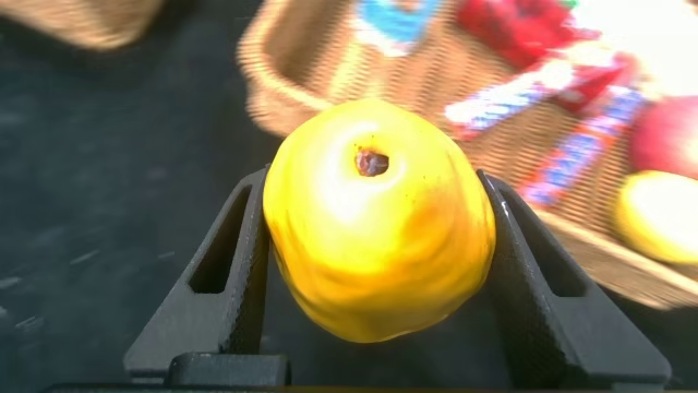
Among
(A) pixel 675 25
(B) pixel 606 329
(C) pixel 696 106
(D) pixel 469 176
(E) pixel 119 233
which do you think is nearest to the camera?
(B) pixel 606 329

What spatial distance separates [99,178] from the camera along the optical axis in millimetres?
250

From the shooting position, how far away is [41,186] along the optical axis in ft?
0.80

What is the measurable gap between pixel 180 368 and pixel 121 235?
217 mm

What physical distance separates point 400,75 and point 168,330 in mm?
282

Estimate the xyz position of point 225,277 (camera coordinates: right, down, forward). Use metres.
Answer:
(-0.035, 0.022, 0.101)

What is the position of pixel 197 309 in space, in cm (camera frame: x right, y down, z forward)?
(-3.3, 2.4, 7.9)

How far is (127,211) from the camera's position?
0.25 m

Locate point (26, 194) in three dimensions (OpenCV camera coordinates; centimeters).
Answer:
(-21.9, -0.3, 24.0)

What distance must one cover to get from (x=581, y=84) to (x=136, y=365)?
1.094 ft

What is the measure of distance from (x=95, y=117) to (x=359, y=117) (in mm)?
260

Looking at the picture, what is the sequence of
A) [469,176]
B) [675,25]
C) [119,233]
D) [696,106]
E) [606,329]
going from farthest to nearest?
[675,25] → [696,106] → [119,233] → [469,176] → [606,329]

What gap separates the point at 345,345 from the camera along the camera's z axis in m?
0.25

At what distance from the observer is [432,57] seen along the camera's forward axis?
31.7cm

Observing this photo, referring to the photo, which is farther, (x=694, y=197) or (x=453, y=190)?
(x=694, y=197)

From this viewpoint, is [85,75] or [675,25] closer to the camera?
[85,75]

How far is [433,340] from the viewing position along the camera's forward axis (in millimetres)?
263

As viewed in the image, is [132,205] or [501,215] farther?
[132,205]

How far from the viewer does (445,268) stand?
0.09 m

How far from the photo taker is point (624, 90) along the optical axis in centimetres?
27.8

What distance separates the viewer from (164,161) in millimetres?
260

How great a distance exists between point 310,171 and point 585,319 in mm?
69

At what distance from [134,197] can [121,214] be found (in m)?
0.01
